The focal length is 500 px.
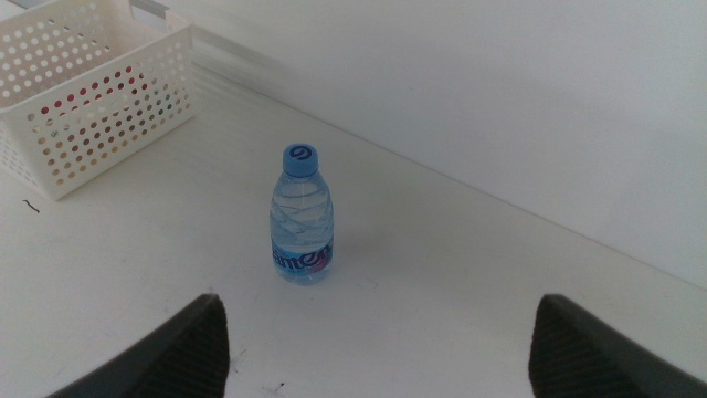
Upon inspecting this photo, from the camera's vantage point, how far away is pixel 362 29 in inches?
24.27

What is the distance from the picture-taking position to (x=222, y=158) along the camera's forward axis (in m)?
0.681

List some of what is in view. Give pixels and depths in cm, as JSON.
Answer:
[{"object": "dustbin", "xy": [95, 90], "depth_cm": 56.4}, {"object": "bottle", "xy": [301, 216], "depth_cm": 47.0}]

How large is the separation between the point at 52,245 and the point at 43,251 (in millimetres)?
11

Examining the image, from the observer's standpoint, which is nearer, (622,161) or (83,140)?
(622,161)

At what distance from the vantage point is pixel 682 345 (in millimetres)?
523

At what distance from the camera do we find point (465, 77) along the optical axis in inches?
22.86

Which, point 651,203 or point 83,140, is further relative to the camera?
point 83,140

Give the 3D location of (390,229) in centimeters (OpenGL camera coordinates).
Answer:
(5.4, -3.3, -61.1)

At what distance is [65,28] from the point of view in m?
0.677

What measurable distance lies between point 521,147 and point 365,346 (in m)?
0.299

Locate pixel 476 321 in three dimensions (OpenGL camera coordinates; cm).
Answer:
(13.7, -12.5, -52.7)

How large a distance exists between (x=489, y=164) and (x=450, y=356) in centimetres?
25.7

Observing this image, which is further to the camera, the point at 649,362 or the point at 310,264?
the point at 310,264

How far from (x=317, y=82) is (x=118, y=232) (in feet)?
1.083

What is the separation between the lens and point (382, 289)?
548 mm

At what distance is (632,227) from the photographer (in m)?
0.580

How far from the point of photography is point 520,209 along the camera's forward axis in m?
0.652
